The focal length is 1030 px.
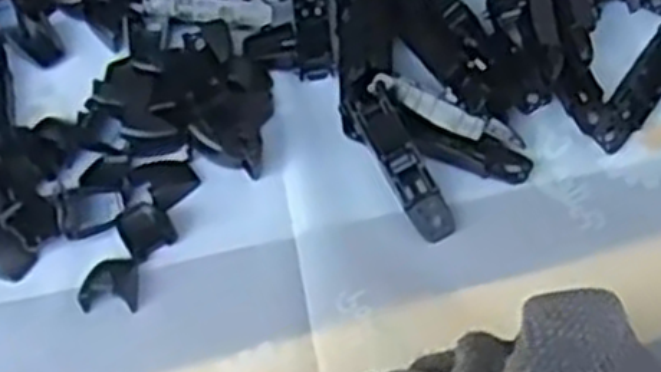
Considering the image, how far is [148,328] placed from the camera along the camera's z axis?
37.9 centimetres

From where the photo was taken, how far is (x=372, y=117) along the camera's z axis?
1.311 ft

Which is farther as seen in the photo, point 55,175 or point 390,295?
point 55,175

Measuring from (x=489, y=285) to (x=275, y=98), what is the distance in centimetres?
12.3

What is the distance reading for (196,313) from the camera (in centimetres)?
38.2

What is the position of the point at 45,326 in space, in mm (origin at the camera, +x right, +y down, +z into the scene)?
(-102, 50, 381)

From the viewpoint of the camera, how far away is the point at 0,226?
395mm

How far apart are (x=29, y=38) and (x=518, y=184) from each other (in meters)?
0.223

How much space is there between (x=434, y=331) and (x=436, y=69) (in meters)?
0.103

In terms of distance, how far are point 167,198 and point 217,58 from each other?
6.5 cm

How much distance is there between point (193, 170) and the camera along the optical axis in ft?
1.373

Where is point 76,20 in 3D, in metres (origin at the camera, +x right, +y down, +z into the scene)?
(-0.112, -0.073, 0.465)

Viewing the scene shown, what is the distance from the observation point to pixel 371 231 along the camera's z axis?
39.1 centimetres

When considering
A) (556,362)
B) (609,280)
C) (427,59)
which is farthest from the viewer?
(427,59)

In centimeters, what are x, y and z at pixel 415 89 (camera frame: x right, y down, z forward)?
(3.4, -3.8, 40.8)

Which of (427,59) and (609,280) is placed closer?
(609,280)

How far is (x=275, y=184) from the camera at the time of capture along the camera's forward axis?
40.9cm

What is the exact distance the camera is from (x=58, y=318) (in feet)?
1.254

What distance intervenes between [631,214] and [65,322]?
8.30 inches

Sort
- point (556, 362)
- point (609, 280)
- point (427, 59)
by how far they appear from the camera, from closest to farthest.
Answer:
1. point (556, 362)
2. point (609, 280)
3. point (427, 59)

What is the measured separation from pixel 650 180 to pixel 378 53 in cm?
11.7

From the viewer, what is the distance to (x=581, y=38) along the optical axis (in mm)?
406
